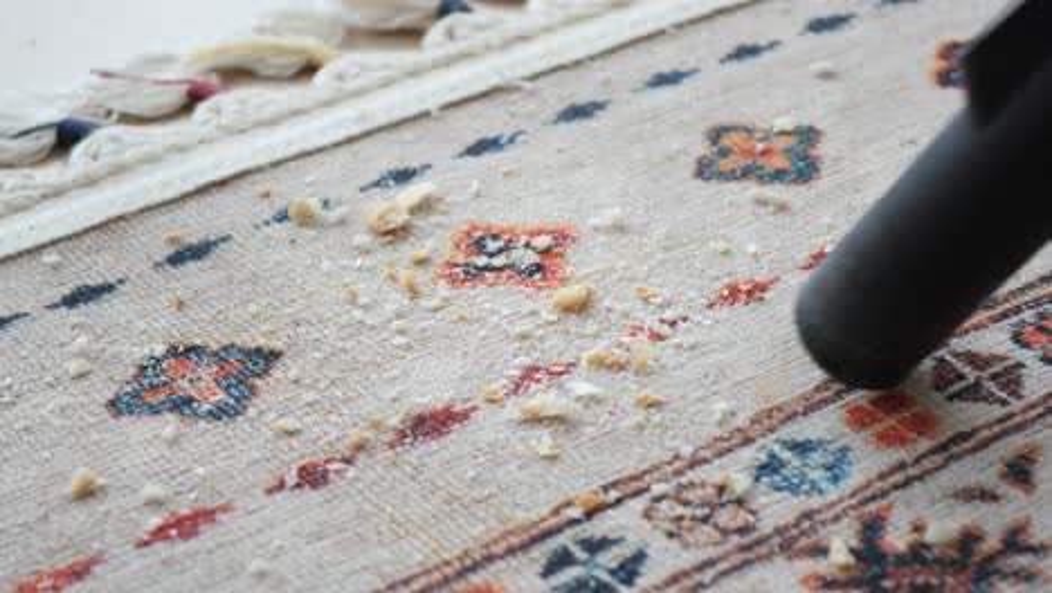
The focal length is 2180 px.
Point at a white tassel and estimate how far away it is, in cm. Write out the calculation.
Location: (261, 57)
Edge pixels: (187, 59), (336, 55)
Size in pixels = sqrt((336 - 187)^2 + (59 - 55)^2) = 149 px
Physical size: about 4.8 cm
Depth = focal length * physical size / size in pixels = 2180 * 4.8 / 149 = 70.2 cm
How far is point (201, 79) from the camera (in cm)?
69.6
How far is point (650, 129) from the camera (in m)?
0.650
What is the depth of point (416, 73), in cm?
69.3
